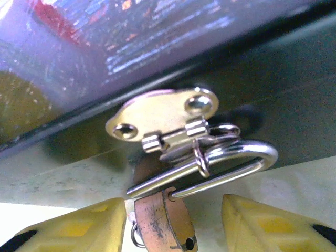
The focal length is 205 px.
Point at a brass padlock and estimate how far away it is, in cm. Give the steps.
Position in the image: (164, 223)
Edges: (140, 233), (190, 217)
Size in the image = sqrt((190 - 140)^2 + (233 - 217)^2) = 52 px
Real size: about 2.4 cm
Depth = focal length * real size / size in the image = 205 * 2.4 / 52 = 9.5 cm
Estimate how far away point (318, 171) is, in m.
0.087
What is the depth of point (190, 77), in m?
0.038
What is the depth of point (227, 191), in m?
0.101
